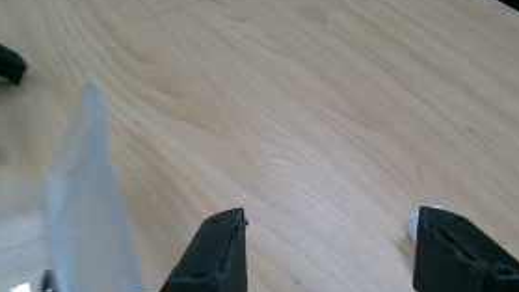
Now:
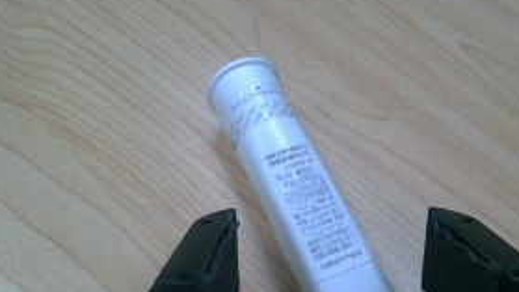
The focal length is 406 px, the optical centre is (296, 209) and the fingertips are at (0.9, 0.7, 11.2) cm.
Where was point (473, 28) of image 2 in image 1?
out of view
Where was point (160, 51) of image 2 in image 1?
[361, 182]
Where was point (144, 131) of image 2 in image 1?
[358, 235]
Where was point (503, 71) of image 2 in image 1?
out of view
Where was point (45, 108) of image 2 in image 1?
[298, 214]
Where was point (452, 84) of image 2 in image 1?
out of view
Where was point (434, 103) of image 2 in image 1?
out of view
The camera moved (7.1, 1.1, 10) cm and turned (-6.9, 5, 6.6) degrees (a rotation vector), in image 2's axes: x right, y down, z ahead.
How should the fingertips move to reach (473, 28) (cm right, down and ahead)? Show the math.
Match in image 1: out of view, so can't triangulate
Depth by eye ≈ 18.4 cm
Right of the camera = (x − centre x) × depth / focal length = (473 − 296) × 18.4 / 406 = 8.0 cm
Down from the camera = (y − centre y) × depth / focal length = (28 − 209) × 18.4 / 406 = -8.2 cm
From the fingertips = (right, down, depth) − fingertips = (8.0, -8.2, 18.4) − (0.9, 0.7, 11.2) = (7.1, -8.9, 7.2) cm
Would closing now pinch that exact spot? no
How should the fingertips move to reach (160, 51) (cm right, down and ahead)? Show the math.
Match in image 1: (361, 182)
Lens distortion: small
Corrected for the turn = (361, 182) rotated by (6.9, -5, -6.6) degrees = (319, 127)
Parallax in x = 319 − 160 = 159 px
Pixels from centre = 319 − 296 = 23 px
Depth = (focal length × move right − pixels from centre × move ahead) / parallax = (406 × 7.1 − 23 × 10) / 159 = (2882.6 − 230) / 159 = 2652.6 / 159 = 16.7 cm
Right of the camera = (x − centre x) × depth / focal length = (160 − 296) × 16.7 / 406 = -5.6 cm
Down from the camera = (y − centre y) × depth / focal length = (51 − 209) × 16.7 / 406 = -6.5 cm
From the fingertips = (right, down, depth) − fingertips = (-5.6, -6.5, 16.7) − (0.9, 0.7, 11.2) = (-6.5, -7.2, 5.5) cm
Would closing now pinch that exact spot? no
